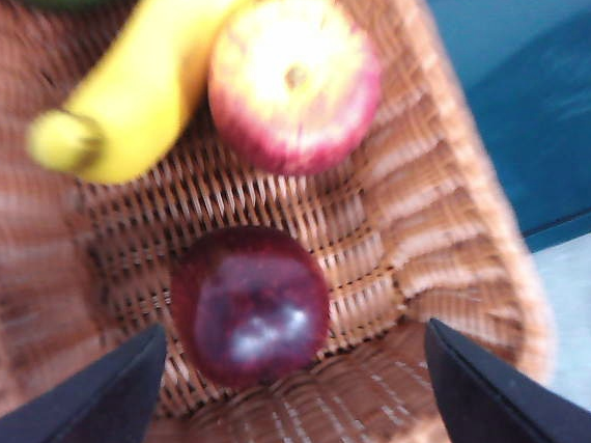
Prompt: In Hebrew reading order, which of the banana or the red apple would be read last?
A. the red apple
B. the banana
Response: B

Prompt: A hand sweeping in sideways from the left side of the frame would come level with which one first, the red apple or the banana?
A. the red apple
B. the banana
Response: B

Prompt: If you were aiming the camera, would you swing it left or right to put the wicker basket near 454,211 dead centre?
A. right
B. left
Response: A

